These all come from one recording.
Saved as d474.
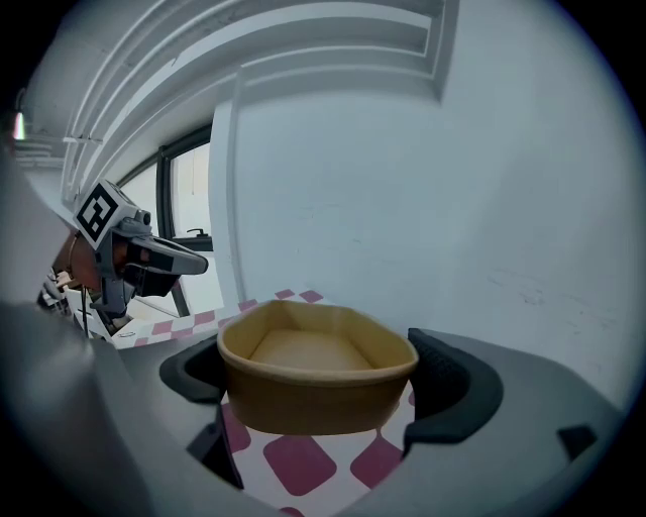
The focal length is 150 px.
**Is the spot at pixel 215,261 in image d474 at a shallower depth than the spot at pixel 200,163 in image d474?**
Yes

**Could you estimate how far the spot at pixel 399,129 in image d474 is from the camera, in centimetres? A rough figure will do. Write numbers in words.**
Forty-seven centimetres

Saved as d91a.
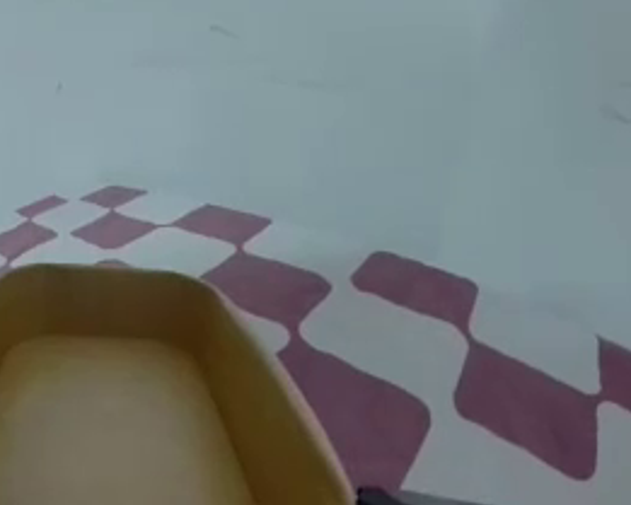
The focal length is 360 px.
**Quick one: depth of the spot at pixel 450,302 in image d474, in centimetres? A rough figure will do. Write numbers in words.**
Fifty-eight centimetres

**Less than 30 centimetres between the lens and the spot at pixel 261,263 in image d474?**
No

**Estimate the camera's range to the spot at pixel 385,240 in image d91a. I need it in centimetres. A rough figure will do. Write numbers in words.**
Seventy-one centimetres

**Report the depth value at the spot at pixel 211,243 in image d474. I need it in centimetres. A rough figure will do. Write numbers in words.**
Ninety-three centimetres

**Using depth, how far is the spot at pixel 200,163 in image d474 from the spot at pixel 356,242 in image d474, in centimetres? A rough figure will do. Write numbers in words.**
One hundred twenty-one centimetres

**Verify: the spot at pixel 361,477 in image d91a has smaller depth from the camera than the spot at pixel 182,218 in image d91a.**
Yes

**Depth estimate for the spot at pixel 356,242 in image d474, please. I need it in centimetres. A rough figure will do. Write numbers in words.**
Fifty-nine centimetres

